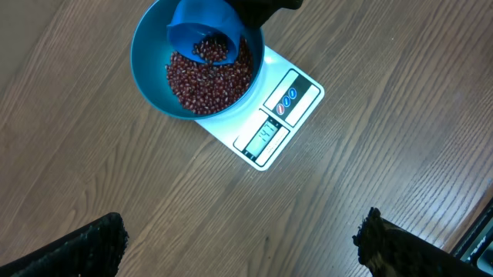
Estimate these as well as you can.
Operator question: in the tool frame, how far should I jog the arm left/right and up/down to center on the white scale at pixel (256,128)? 0.5 in to the right, 2.9 in down
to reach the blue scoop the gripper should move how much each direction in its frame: 1.8 in to the left, 2.8 in up, 8.8 in forward
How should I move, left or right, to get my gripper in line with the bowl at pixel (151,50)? left
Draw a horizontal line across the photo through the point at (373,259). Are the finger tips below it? no
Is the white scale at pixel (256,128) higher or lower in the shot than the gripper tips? higher
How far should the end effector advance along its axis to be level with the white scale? about 10.4 in
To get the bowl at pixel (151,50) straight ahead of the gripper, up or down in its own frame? up
